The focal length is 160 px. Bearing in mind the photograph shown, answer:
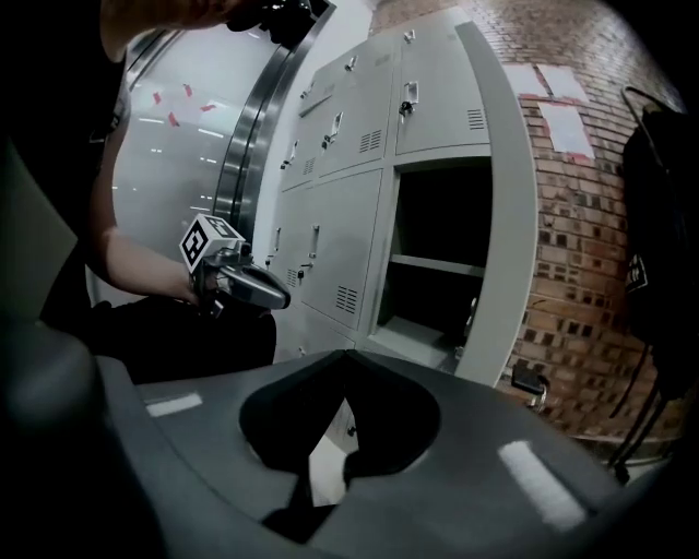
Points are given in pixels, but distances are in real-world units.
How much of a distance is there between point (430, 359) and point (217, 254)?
17.52 inches

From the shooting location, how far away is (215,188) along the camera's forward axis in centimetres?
64.2

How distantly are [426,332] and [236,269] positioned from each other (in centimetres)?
49.0

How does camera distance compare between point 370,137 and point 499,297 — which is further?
point 370,137

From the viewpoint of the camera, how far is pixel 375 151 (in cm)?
39.5

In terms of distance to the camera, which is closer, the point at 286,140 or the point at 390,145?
the point at 390,145

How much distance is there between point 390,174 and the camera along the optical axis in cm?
37.0

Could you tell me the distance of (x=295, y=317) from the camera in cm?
60.4

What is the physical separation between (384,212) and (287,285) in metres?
0.466

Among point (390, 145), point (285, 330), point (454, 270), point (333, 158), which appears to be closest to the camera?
point (454, 270)

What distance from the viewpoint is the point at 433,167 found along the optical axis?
1.073 feet

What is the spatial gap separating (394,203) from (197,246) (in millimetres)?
408

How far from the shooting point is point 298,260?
0.593 meters

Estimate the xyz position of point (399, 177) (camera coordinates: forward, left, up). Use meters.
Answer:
(0.377, -0.127, 0.256)

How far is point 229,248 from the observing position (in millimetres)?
225

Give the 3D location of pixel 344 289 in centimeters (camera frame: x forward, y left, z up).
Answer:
(45.0, 1.4, -3.6)

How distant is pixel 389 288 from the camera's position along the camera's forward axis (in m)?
0.435
